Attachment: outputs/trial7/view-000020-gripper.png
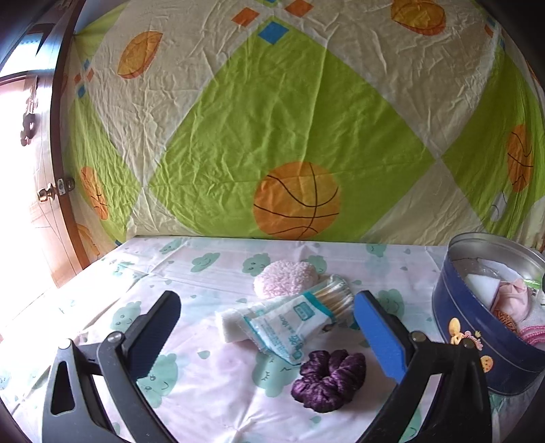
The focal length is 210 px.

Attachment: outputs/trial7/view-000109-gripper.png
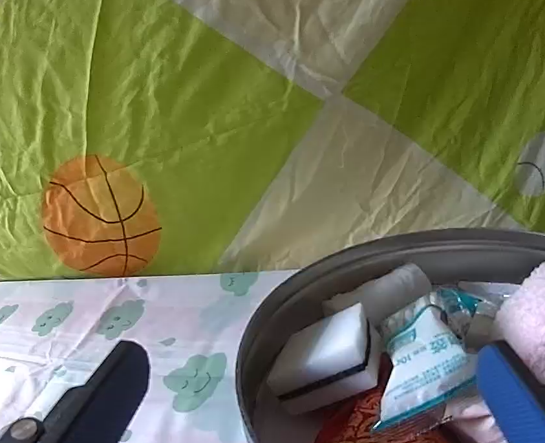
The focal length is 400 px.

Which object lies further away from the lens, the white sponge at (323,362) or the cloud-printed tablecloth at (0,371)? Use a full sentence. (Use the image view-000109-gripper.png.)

Comparing the white sponge at (323,362) with the cloud-printed tablecloth at (0,371), the object at greater depth is the cloud-printed tablecloth.

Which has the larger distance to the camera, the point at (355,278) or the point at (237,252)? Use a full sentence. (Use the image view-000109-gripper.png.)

Looking at the point at (355,278) and the point at (237,252), the one further back is the point at (237,252).

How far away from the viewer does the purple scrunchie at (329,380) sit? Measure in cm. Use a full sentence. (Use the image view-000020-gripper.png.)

The camera is separated from the purple scrunchie at (329,380) by 12.3 centimeters.

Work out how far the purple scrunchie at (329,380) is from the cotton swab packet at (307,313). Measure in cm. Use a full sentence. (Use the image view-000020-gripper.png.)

The actual distance between the purple scrunchie at (329,380) and the cotton swab packet at (307,313) is close to 6.5 centimeters.

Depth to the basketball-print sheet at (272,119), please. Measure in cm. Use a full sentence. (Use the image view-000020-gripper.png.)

The depth of the basketball-print sheet at (272,119) is 27.9 centimeters.

